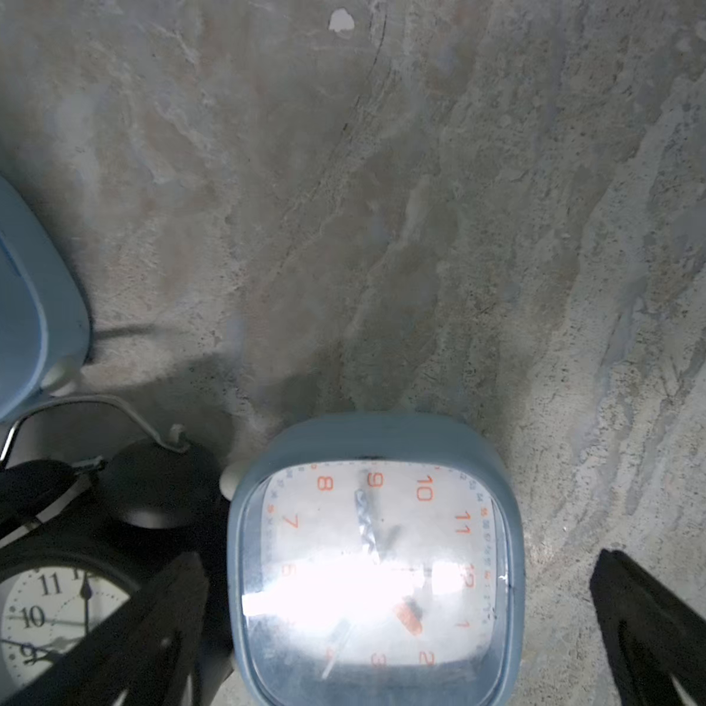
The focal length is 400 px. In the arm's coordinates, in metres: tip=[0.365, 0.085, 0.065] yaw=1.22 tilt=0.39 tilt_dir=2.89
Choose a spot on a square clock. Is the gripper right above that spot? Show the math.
Square clock: pixel (376, 562)
Spot straight below the gripper: (398, 518)
Gap right in the image ~ -0.007 m
Gap up in the image ~ -0.015 m
Image right, in the arm's axes = (cos(yaw), sin(yaw)) = (cos(1.22), sin(1.22)) = (0.344, 0.939)
Image up, in the arm's axes = (-sin(yaw), cos(yaw)) = (-0.939, 0.344)
Move = gap right * image right + gap up * image up = -0.007 * (0.344, 0.939) + (-0.015) * (-0.939, 0.344) = (0.012, -0.012) m
New position = tip + move = (0.365, 0.085) + (0.012, -0.012) = (0.377, 0.073) m
Distance to move = sqrt(0.012**2 + (-0.012)**2) = 0.017 m
Lined up (within 0.02 m)? 0.017 < 0.02, so yes
